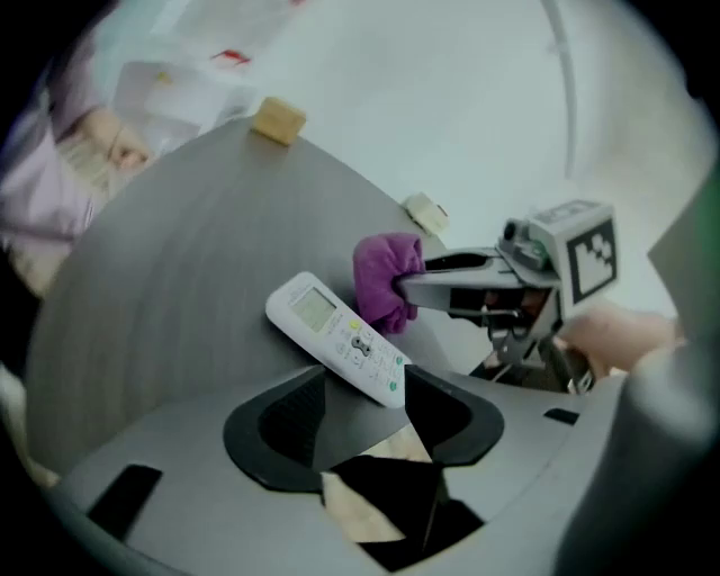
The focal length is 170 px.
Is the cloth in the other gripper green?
No, it's purple.

How far from the camera would you say the surface at (390, 375) is?
12.7 centimetres

the remote control at (334, 336) further than 15 centimetres from cam
no

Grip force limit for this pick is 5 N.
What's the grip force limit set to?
5 N

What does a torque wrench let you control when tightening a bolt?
The torque applied to it

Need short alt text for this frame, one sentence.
A white remote with a small screen lies on a grey table between gripper jaws, while another gripper holds a bunched purple cloth.

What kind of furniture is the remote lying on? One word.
Table

